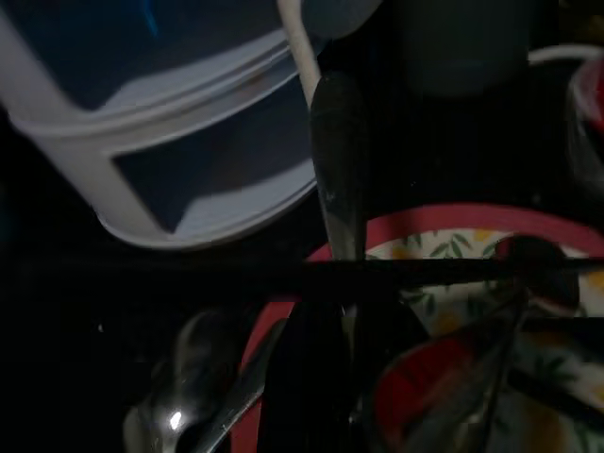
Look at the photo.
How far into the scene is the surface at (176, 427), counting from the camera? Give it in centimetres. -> About 18cm.
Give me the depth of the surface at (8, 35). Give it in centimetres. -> About 17cm.
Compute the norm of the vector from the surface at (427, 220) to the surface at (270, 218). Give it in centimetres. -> About 11cm.
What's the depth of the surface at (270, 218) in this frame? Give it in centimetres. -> About 28cm.
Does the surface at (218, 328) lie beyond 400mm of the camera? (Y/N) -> N.
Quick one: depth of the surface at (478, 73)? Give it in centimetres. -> About 33cm.
